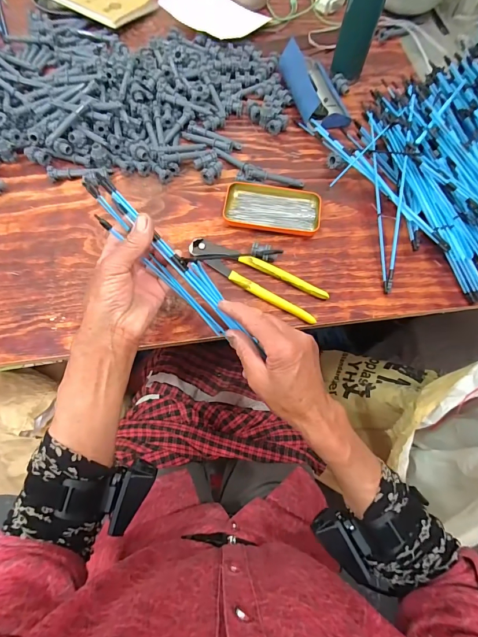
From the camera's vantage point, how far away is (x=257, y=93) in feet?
2.071

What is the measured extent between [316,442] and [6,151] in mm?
640

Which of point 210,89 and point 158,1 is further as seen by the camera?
point 158,1

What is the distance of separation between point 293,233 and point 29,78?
0.570 m

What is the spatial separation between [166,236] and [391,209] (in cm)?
35.7

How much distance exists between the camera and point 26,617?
21.6 centimetres

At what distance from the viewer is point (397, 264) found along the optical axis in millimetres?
509

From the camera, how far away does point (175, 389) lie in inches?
25.25

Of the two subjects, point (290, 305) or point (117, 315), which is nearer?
point (117, 315)

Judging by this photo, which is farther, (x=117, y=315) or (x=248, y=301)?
(x=248, y=301)

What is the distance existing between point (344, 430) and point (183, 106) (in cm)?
58.0

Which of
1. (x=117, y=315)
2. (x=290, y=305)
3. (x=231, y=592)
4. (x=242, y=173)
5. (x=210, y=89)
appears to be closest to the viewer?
(x=231, y=592)

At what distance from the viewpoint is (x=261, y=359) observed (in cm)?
34.5

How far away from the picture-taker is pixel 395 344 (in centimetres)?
114.4

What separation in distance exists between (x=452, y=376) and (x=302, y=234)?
34.0 cm

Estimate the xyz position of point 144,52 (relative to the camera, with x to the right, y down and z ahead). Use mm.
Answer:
(-184, -517, 654)

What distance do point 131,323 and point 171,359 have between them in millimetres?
354

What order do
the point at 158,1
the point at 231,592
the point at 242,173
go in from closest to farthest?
the point at 231,592, the point at 242,173, the point at 158,1

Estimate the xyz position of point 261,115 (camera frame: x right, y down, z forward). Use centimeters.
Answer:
(3.9, -36.0, 59.7)

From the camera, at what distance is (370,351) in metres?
1.157

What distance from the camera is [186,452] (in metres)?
0.571

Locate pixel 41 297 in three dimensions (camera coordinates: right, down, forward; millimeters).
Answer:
(-273, -28, 465)

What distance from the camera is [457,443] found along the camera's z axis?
0.675 m
